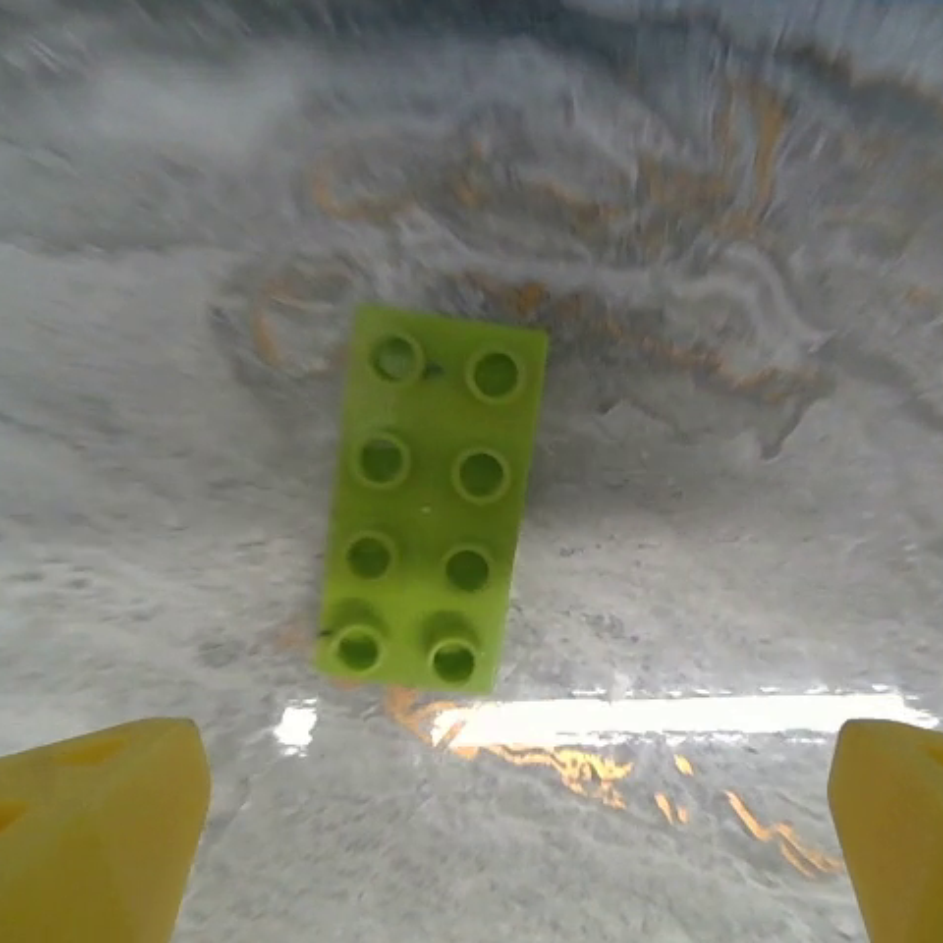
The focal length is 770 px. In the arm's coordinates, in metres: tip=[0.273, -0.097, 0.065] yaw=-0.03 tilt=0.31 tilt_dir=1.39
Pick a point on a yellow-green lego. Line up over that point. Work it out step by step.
Yellow-green lego: at (429, 496)
Going straight down, the gripper lands at: (506, 650)
Gap right in the picture: about -0.013 m
Gap up in the picture: about 0.027 m
Picture right, in the arm's axes = (cos(yaw), sin(yaw)) = (cos(-0.03), sin(-0.03)) = (1.000, -0.030)
Picture up, in the arm's axes = (-sin(yaw), cos(yaw)) = (0.030, 1.000)
Move = gap right * picture right + gap up * picture up = -0.013 * (1.000, -0.030) + 0.027 * (0.030, 1.000) = (-0.012, 0.027) m
New position = tip + move = (0.273, -0.097) + (-0.012, 0.027) = (0.261, -0.070) m
Length of the move = sqrt((-0.012)^2 + 0.027^2) = 0.030 m
Lined up already (within 0.02 m)? 0.030 >= 0.02, so no
